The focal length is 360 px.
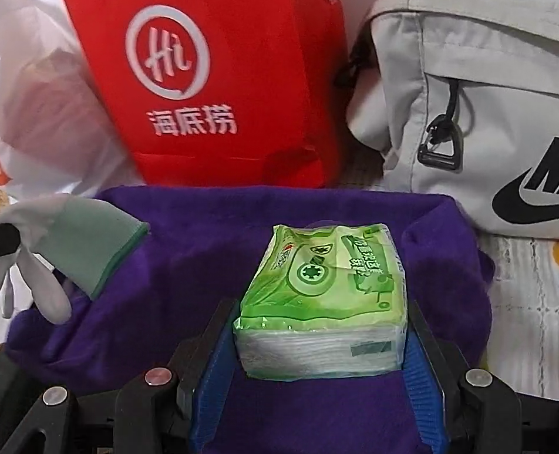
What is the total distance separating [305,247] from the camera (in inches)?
5.18

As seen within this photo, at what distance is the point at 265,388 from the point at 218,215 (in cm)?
16.0

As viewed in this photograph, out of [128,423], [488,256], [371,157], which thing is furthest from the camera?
[371,157]

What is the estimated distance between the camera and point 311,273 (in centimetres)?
11.8

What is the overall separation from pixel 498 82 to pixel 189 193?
265 mm

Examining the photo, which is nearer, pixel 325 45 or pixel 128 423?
pixel 128 423

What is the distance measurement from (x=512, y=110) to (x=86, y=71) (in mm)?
474

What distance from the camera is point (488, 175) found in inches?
8.61

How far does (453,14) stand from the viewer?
18.5cm

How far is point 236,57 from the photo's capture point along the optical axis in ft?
0.798

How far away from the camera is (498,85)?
189mm

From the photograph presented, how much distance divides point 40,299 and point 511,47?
333 mm

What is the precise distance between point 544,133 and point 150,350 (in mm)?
315

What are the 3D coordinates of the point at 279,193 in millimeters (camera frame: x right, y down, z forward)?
(0, -27, 292)

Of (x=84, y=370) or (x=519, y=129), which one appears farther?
(x=84, y=370)

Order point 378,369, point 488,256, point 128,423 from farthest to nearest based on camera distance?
1. point 488,256
2. point 378,369
3. point 128,423

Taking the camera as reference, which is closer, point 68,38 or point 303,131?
point 303,131

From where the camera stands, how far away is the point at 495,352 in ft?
0.634

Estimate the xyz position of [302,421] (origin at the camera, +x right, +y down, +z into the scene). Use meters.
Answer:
(0.011, 0.115, 0.193)

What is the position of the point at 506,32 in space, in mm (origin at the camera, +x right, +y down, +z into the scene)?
(143, -126, 174)

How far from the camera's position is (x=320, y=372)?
0.102 meters

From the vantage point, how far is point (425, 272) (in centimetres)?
21.5

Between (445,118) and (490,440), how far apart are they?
21.9cm
